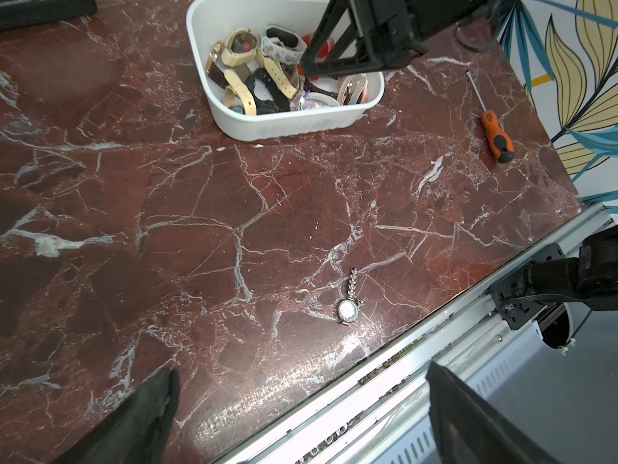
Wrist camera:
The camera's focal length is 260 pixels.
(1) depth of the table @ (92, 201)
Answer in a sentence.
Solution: The distance between the lens and the table @ (92, 201) is 10.8 in.
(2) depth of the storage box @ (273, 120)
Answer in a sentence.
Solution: The distance between the lens and the storage box @ (273, 120) is 11.7 in.
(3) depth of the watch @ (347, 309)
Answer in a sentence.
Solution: The distance between the lens and the watch @ (347, 309) is 13.2 in.
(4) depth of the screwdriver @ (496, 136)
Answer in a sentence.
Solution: The distance between the lens and the screwdriver @ (496, 136) is 19.4 in.
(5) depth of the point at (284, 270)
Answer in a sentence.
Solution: The distance between the lens and the point at (284, 270) is 12.9 in.
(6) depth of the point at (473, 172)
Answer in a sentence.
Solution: The distance between the lens and the point at (473, 172) is 19.0 in.
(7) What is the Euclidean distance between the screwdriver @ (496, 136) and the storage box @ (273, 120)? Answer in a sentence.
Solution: The 3D distance between the screwdriver @ (496, 136) and the storage box @ (273, 120) comes to 17.3 in.
